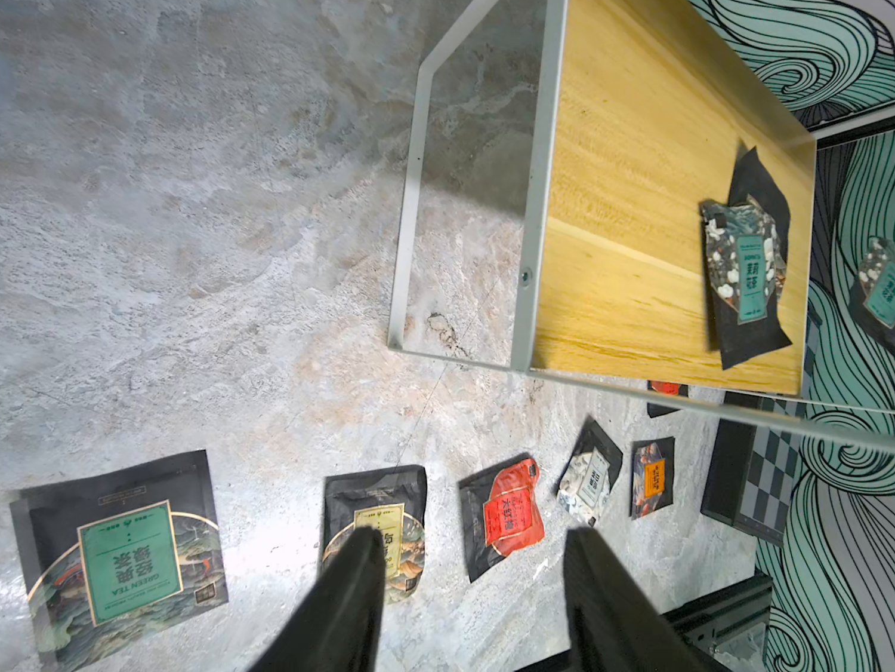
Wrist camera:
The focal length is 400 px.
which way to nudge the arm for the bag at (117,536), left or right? Left
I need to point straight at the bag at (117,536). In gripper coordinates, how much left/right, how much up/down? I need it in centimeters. Left 19.1 cm, down 10.5 cm
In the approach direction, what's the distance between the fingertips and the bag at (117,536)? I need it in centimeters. 8.1 cm
